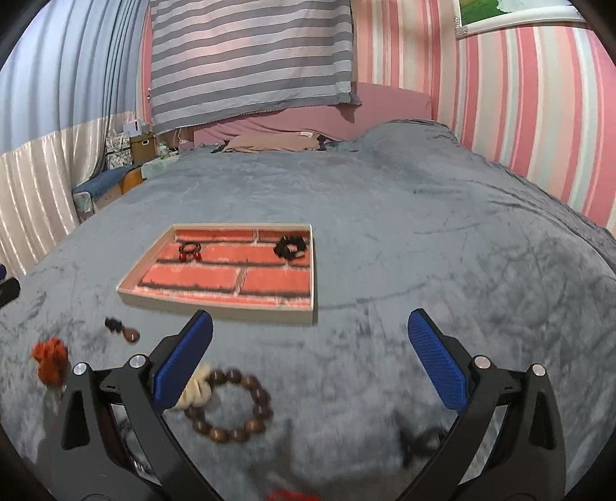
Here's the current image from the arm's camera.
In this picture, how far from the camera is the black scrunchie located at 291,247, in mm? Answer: Looks like 483 mm.
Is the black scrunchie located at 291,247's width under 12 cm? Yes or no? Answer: yes
